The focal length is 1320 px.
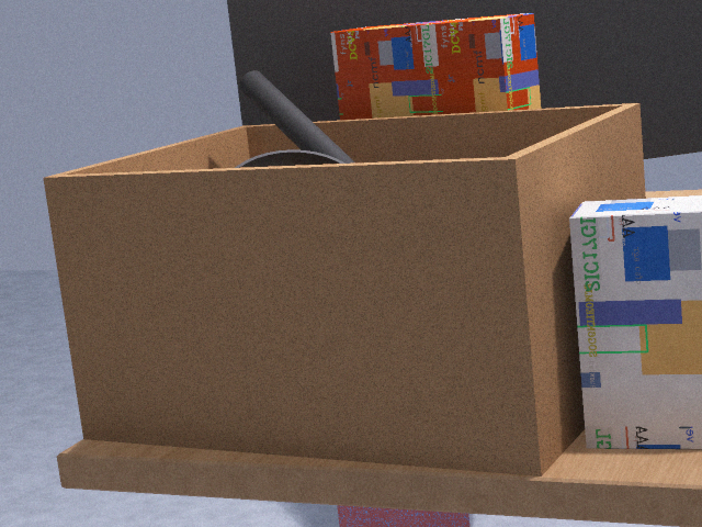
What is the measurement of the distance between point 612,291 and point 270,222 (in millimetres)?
249

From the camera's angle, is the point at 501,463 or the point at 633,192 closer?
the point at 501,463

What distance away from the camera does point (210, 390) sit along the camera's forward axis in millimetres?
1022

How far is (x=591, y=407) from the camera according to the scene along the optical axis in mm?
941

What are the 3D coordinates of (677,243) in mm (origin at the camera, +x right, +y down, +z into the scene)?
(221, -14, 897)

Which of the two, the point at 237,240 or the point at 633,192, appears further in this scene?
the point at 633,192

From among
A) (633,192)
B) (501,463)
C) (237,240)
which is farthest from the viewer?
(633,192)

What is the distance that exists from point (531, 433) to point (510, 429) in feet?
0.050

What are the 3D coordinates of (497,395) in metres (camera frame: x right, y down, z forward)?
(0.101, 0.091, 0.908)

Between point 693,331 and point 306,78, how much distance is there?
61.7 centimetres

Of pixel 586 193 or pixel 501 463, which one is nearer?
pixel 501 463

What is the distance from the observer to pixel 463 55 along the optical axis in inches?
47.13

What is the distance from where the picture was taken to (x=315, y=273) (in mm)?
954

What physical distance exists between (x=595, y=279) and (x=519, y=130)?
0.909 feet

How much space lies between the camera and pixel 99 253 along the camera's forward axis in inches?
41.03

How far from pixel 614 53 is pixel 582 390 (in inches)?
24.42

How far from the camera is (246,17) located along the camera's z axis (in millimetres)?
1375

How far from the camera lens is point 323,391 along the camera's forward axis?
38.35 inches

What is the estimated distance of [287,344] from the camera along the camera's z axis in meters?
0.979

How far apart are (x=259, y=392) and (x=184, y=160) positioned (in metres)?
0.290

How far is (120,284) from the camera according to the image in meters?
1.040

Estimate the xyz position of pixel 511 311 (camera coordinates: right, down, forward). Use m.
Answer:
(0.108, 0.032, 0.889)

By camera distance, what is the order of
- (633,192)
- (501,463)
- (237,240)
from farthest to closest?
1. (633,192)
2. (237,240)
3. (501,463)
